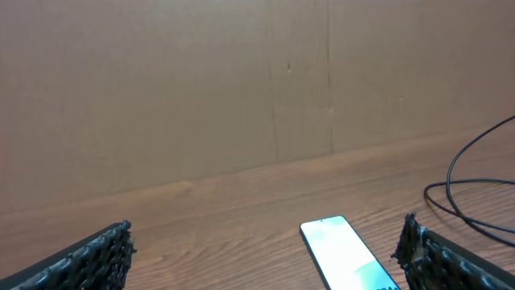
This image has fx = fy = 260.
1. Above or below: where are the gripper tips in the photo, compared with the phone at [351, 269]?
above
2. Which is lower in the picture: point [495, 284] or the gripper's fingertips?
point [495, 284]
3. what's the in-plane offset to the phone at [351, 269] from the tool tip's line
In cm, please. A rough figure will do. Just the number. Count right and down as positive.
12, 21
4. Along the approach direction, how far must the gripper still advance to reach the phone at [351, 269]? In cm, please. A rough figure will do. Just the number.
15
